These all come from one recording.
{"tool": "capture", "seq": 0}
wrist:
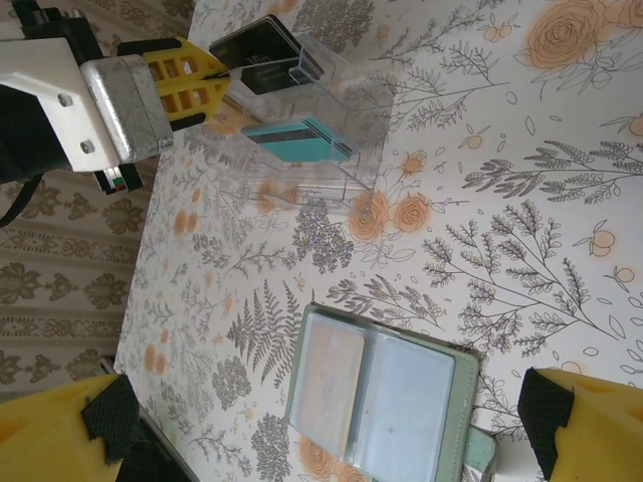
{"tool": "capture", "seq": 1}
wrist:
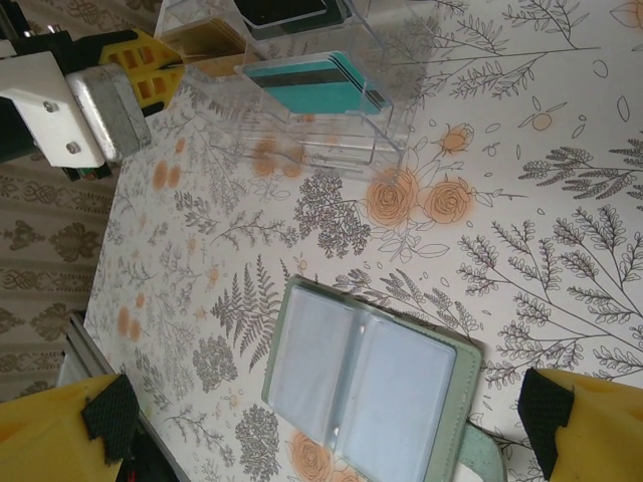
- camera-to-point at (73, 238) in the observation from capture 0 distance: 67 cm
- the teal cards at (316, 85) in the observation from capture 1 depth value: 24 cm
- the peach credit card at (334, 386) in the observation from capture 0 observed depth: 29 cm
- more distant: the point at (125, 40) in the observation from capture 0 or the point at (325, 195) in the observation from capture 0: The point at (125, 40) in the observation from capture 0
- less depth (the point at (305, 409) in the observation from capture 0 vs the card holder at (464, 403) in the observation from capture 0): The card holder at (464, 403) in the observation from capture 0
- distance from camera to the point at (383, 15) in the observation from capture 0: 35 cm
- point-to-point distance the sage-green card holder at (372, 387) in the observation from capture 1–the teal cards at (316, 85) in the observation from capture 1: 19 cm
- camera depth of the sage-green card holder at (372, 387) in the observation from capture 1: 25 cm
